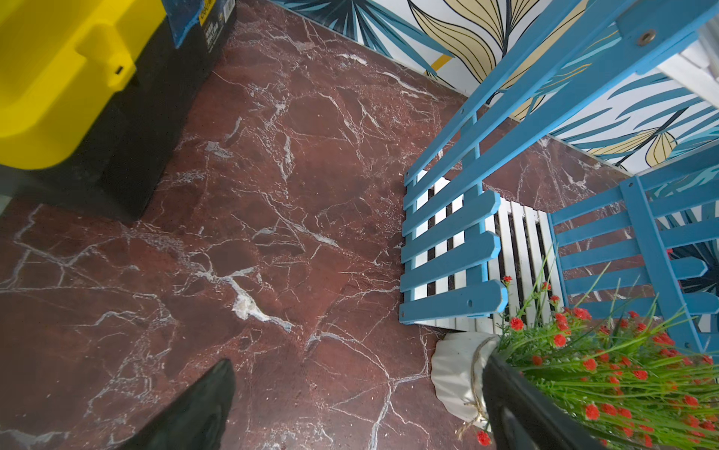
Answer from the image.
Operator: How far back from the spot at x=490, y=236 is the spot at x=301, y=146 along the optical axis?
Robot: 165 millimetres
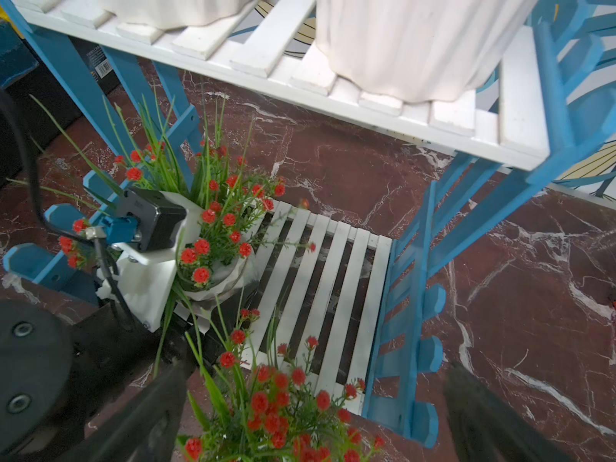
Operator: How far back from the spot at x=474, y=109 is the spot at x=161, y=226 along the optical axis?
Robot: 55 millimetres
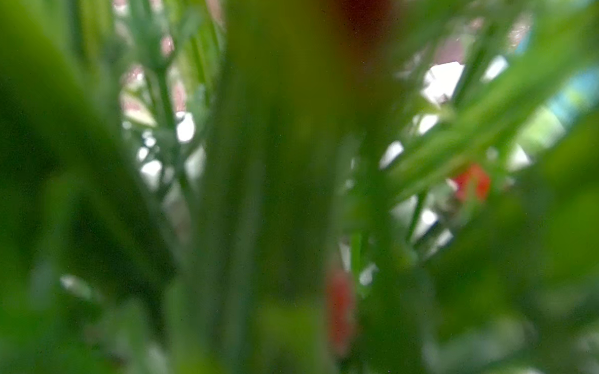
Operator: How far back from the spot at x=512, y=174 is the spot at x=151, y=338 along the optical axis?
Robot: 24 millimetres
